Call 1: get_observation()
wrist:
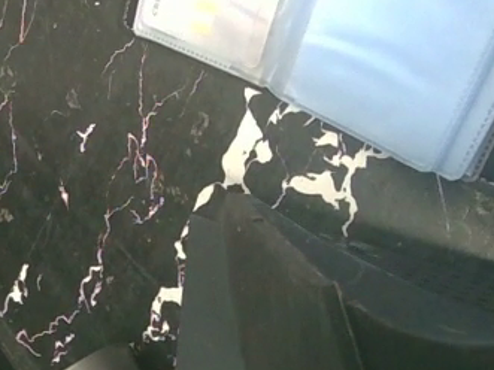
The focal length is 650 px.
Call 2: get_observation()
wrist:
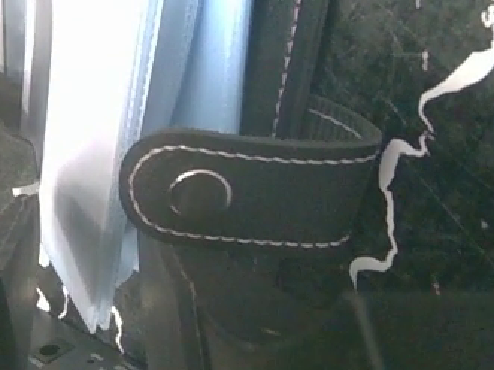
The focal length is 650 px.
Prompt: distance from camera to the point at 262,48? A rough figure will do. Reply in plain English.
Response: The point at 262,48 appears at a camera distance of 12 cm.

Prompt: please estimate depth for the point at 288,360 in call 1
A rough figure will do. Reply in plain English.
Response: The point at 288,360 in call 1 lies at roughly 11 cm from the camera.

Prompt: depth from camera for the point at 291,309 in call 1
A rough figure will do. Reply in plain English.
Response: The camera is separated from the point at 291,309 in call 1 by 10 cm.

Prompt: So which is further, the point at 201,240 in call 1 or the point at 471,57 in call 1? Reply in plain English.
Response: Seen from the camera, of the point at 201,240 in call 1 and the point at 471,57 in call 1 the further one is the point at 201,240 in call 1.

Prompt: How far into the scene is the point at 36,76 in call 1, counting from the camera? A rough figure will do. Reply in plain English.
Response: The point at 36,76 in call 1 lies at roughly 30 cm from the camera.

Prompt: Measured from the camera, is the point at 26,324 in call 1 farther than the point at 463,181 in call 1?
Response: yes

